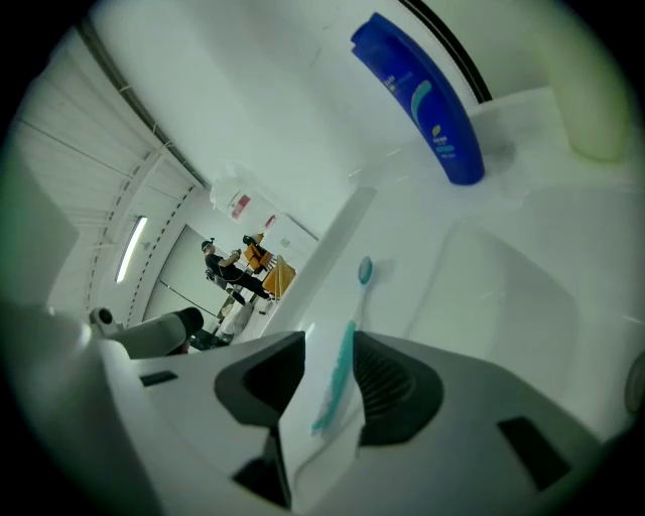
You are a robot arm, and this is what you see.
Please identify which of the spot at 460,204 and the spot at 385,152 is nearest the camera. the spot at 460,204
How far apart are the spot at 459,315 and the spot at 385,152 in real space, point to point (cm)? Don't use digits. twenty-eight centimetres
distance the spot at 439,168 and the spot at 364,123
(in cm) Don't use digits. fifteen centimetres
depth of the spot at 273,128
(in cm) Don't use digits. thirty-three centimetres
Tell me the distance from the camera to the spot at 439,168. (in cm) Don't use digits. sixteen centimetres
How far would I have to move to get from the spot at 263,220 to the spot at 273,128 in a straight line (cm)? Don't use digits. seventy-six centimetres
